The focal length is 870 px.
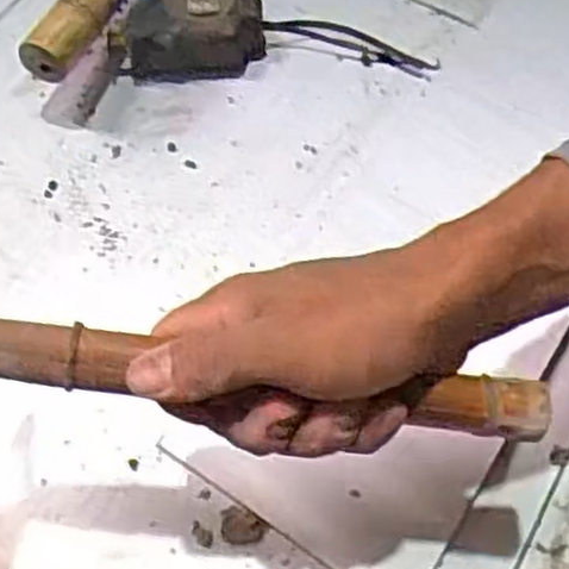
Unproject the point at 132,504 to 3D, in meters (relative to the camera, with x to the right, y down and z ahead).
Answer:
(-0.085, 0.122, 0.501)

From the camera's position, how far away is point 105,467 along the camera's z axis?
510mm

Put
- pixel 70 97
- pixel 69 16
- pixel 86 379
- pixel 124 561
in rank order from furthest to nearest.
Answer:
pixel 70 97, pixel 69 16, pixel 124 561, pixel 86 379

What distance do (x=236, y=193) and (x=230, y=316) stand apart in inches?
9.74

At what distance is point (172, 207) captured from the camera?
587 mm

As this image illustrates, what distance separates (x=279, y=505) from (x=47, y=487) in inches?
5.27

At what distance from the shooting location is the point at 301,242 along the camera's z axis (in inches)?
22.67

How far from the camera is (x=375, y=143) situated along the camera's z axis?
61.0 cm

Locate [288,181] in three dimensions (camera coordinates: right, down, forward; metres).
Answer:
(0.003, -0.071, 0.598)

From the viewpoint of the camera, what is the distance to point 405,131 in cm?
61.6

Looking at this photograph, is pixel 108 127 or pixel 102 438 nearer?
pixel 102 438

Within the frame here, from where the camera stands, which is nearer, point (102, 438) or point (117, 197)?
point (102, 438)

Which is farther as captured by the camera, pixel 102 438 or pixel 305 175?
pixel 305 175

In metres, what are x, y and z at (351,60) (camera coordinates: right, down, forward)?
(0.050, -0.167, 0.641)

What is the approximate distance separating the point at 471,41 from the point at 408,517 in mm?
364

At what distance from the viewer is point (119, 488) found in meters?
0.505

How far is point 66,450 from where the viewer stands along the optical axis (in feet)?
1.688

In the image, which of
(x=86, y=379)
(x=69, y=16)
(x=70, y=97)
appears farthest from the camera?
(x=70, y=97)

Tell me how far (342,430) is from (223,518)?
0.155 meters

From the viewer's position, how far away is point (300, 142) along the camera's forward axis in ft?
2.004

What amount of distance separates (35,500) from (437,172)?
0.332 meters

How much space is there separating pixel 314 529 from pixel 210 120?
0.964 feet

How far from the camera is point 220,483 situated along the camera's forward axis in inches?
19.50
